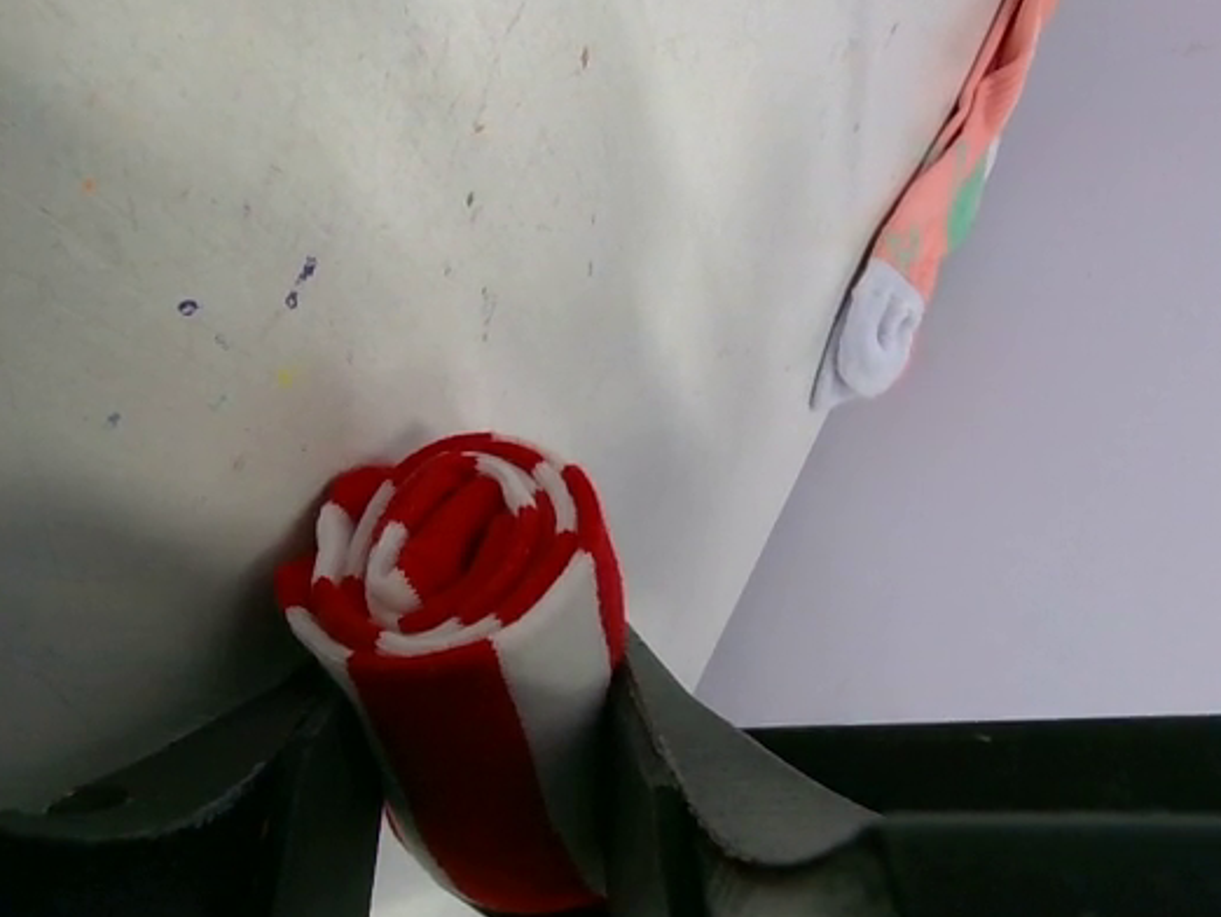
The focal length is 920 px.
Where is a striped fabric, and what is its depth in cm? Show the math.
Location: (454, 600)
Edges: (366, 722), (622, 635)
Span in the image = sqrt((622 - 366)^2 + (722 - 635)^2) = 270 px
Real span ≈ 3.3 cm
Depth = focal length * real span / span in the image = 920 * 3.3 / 270 = 11.2 cm
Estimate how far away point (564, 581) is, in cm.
10.4
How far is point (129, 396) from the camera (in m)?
0.089
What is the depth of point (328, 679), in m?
0.110
